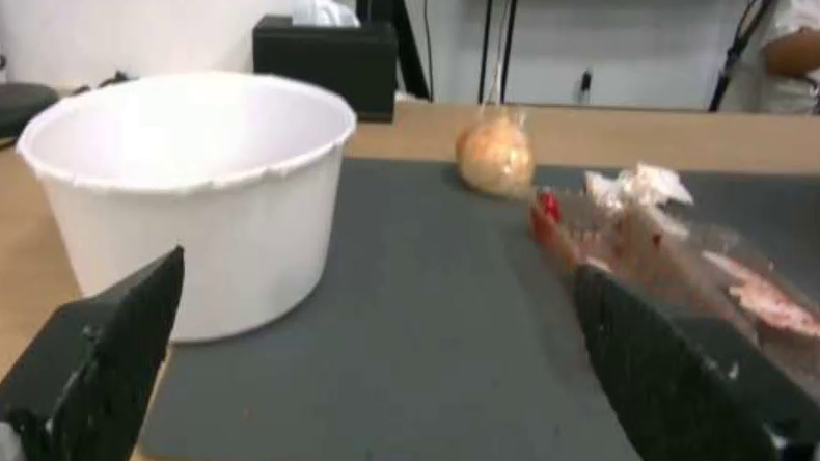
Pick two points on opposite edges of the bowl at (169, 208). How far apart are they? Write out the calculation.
Actual span: about 18.0 cm
Edges: (54, 217), (337, 196)
Apparent span = sqrt((337 - 54)^2 + (217 - 196)^2) = 284 px
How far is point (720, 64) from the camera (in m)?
2.955
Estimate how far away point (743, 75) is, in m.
1.892
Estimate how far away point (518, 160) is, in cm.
50.4
